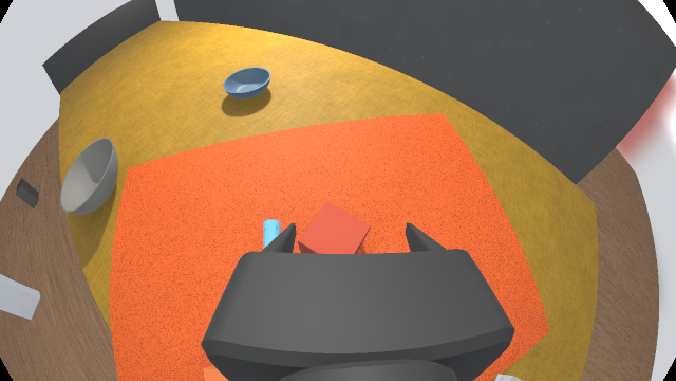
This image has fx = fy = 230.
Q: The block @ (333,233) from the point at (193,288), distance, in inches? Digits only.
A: 6.5
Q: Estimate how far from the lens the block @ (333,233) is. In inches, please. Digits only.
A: 7.9
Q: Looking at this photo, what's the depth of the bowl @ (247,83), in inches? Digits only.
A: 15.0
